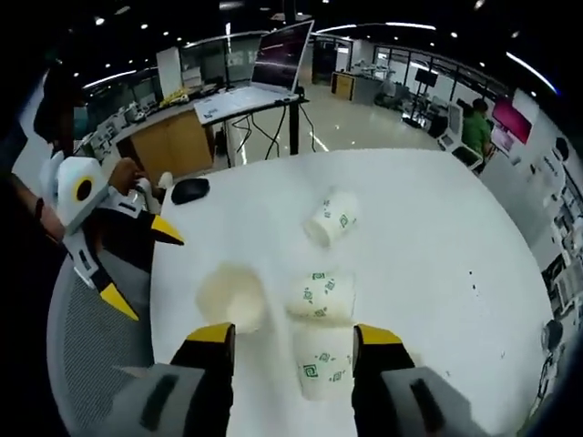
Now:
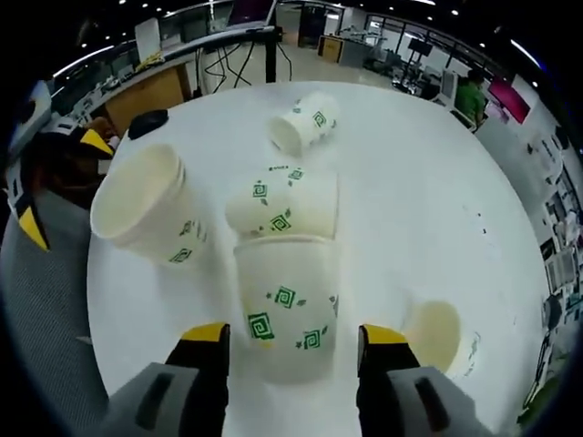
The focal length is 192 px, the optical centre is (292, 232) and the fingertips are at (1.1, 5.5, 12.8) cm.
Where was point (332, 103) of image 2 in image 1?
[354, 201]
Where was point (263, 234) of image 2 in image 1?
[308, 318]
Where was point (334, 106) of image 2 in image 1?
[355, 203]
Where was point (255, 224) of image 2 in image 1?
[304, 313]
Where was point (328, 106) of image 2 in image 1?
[350, 205]
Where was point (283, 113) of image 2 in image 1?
[315, 211]
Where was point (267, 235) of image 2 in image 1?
[310, 318]
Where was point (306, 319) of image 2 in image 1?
[335, 367]
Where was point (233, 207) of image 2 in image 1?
[291, 304]
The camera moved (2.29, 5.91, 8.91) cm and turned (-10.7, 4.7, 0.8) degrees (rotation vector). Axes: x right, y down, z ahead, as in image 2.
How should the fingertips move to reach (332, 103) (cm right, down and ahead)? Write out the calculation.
In image 1: (354, 201)
Lens distortion: too large to triangulate
Estimated depth ≈ 20.1 cm
Right of the camera ≈ 5.1 cm
Down from the camera ≈ -16.6 cm
Offset = (right, down, depth) − fingertips = (5.1, -16.6, 20.1) − (1.1, 5.5, 12.8) = (4.0, -22.1, 7.3) cm
Would closing now pinch that exact spot? no
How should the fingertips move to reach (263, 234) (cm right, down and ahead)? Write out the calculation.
In image 1: (308, 318)
Lens distortion: too large to triangulate
Estimated depth ≈ 14.2 cm
Right of the camera = (x − centre x) × depth ÷ focal length = (263 − 292) × 14.2 ÷ 192 = -2.1 cm
Down from the camera = (y − centre y) × depth ÷ focal length = (234 − 232) × 14.2 ÷ 192 = 0.1 cm
Offset = (right, down, depth) − fingertips = (-2.1, 0.1, 14.2) − (1.1, 5.5, 12.8) = (-3.2, -5.4, 1.4) cm
Would closing now pinch that exact spot? no
